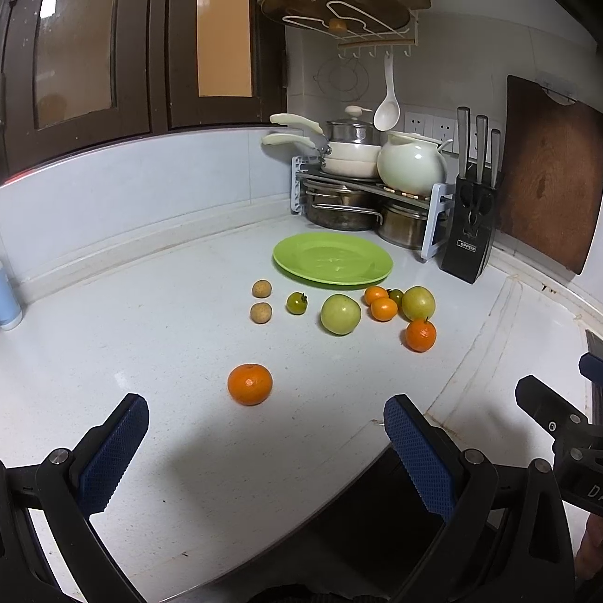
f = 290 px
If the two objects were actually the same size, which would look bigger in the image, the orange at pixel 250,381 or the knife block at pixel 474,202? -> The orange.
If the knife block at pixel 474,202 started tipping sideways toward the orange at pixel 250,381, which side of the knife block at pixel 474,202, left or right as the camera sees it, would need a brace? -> Left.
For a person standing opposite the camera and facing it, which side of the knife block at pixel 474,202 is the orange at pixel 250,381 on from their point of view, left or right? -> Right.
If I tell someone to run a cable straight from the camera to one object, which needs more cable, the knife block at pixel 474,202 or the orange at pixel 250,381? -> The knife block.
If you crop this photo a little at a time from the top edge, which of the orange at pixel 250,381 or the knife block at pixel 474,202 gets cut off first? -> The knife block.
